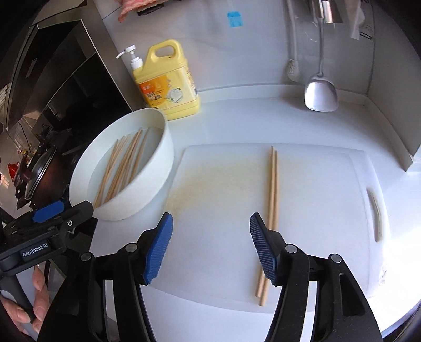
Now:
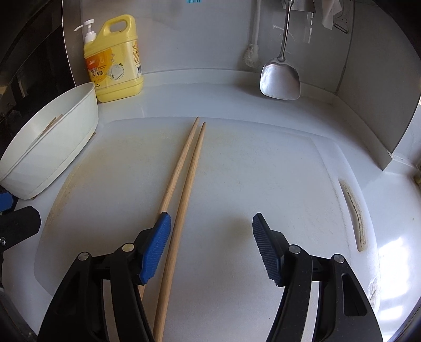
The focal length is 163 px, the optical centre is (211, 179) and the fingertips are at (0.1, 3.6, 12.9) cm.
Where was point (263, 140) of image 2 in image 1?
[315, 161]
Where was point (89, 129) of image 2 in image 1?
[172, 156]
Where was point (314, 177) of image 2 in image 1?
[349, 190]
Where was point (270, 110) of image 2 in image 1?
[314, 123]
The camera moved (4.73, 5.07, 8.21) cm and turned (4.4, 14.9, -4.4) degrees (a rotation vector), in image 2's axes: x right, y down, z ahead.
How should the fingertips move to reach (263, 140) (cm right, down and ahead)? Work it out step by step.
Match in image 1: (315, 161)
Lens distortion: large, but it mostly cancels out here
Without the rotation = (315, 161) rotated by (-4.4, -14.9, 4.4) degrees = (263, 181)
Disparity in y = 181 - 140 = 41 px
Pixels from centre = 181 - 179 = 2 px
Depth = (focal length × move down - pixels from centre × move ahead) / disparity = (163 × 5.07 - 2 × 8.21) / 41 = (826.41 - 16.42) / 41 = 809.99 / 41 = 19.8 cm
Right of the camera ≈ 6.7 cm
Down from the camera ≈ -5.1 cm
From the fingertips = (right, down, depth) - fingertips = (6.7, -5.1, 19.8) - (0.1, 3.6, 12.9) = (6.6, -8.7, 6.9) cm
Between the fingers? no
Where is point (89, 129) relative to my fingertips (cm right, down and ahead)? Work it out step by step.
Match in image 1: (172, 156)
Lens distortion: too large to triangulate
Depth ≈ 20.1 cm
Right of the camera ≈ -20.0 cm
Down from the camera ≈ -8.2 cm
From the fingertips = (right, down, depth) - fingertips = (-20.0, -8.2, 20.1) - (0.1, 3.6, 12.9) = (-20.1, -11.8, 7.2) cm
Between the fingers? no
